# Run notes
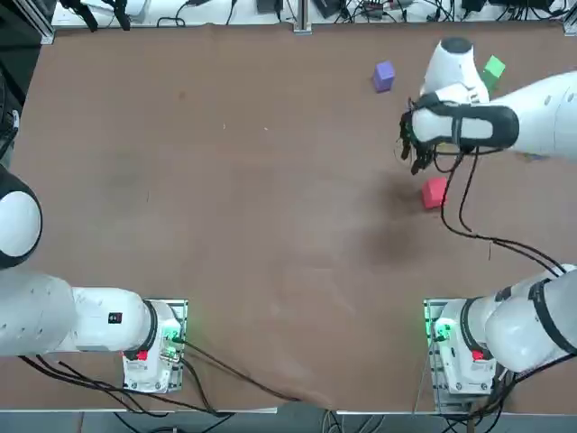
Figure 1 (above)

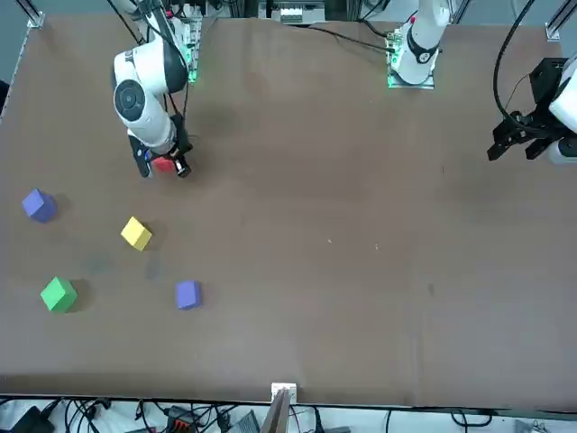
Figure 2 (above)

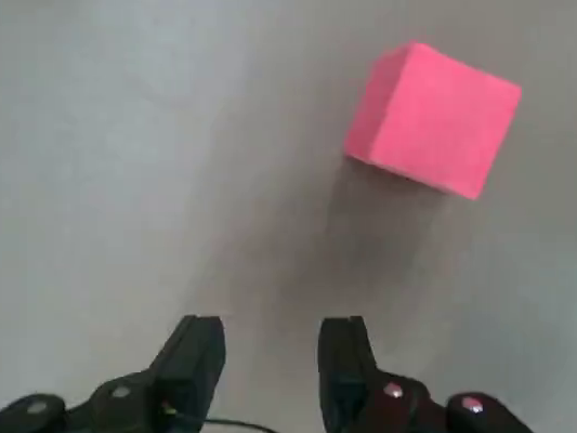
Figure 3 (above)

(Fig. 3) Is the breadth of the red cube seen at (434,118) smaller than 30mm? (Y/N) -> N
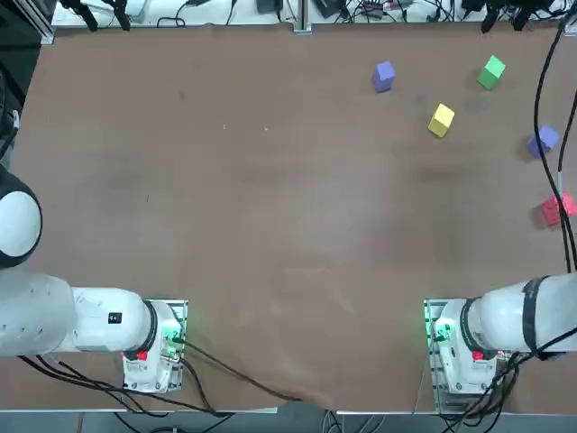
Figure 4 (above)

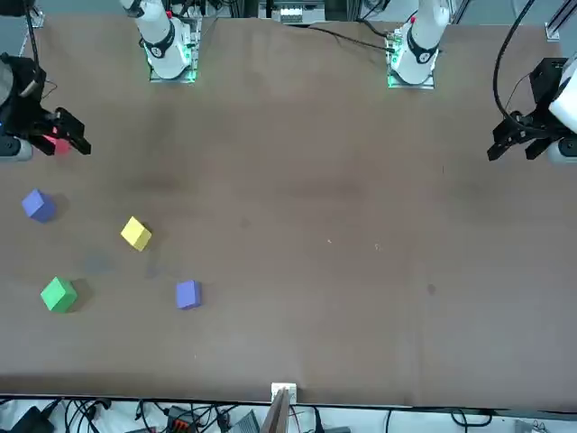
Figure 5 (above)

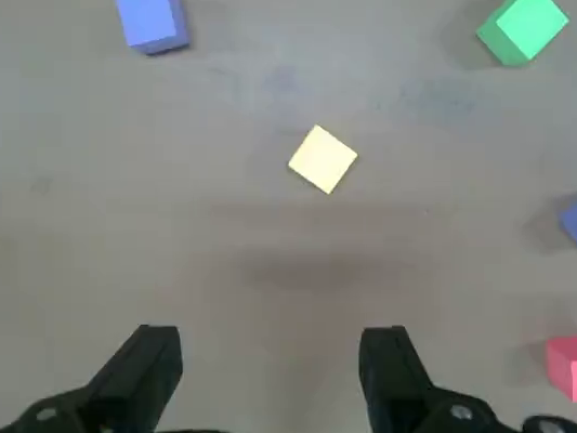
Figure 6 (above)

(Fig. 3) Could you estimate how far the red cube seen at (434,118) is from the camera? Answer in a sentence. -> The red cube seen at (434,118) sits about 201mm away.
